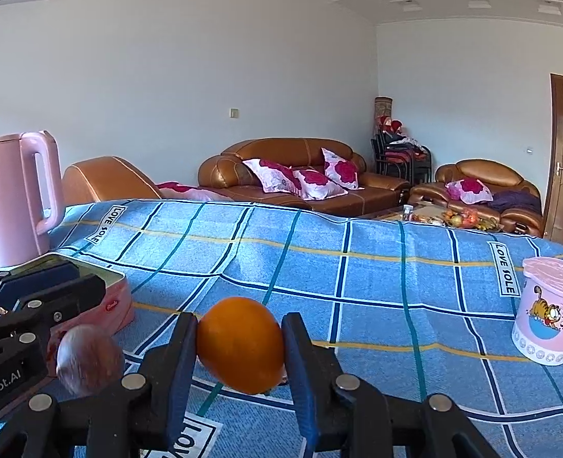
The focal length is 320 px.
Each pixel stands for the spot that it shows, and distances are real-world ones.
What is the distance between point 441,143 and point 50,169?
4.27 m

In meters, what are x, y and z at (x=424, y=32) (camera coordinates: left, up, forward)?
(-2.093, 2.718, 3.461)

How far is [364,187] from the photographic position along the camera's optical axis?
10.578ft

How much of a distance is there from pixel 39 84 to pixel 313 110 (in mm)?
2772

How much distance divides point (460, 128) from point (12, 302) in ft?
14.35

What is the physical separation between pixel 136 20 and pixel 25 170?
2369 mm

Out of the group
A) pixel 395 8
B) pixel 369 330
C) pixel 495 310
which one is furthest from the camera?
pixel 395 8

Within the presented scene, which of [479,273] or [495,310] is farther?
[479,273]

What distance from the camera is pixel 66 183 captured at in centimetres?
133.1

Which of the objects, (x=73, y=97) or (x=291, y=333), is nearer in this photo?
(x=291, y=333)

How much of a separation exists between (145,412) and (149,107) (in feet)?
8.51

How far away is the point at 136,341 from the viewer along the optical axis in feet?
0.81

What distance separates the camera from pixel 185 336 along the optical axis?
0.10m

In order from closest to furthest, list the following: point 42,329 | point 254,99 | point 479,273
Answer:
point 42,329
point 479,273
point 254,99

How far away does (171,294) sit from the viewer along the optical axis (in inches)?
13.13

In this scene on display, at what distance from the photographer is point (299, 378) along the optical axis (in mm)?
84

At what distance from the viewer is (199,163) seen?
8.680 ft

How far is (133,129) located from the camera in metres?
2.19

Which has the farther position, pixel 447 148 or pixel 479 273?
pixel 447 148

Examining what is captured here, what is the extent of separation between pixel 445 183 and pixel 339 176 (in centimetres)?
133.5

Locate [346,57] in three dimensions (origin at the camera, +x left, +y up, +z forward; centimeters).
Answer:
(-91.5, 222.3, 364.9)

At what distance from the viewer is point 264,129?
9.947 ft

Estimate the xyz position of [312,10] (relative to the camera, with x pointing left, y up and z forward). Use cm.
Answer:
(-46.9, 261.9, 312.7)
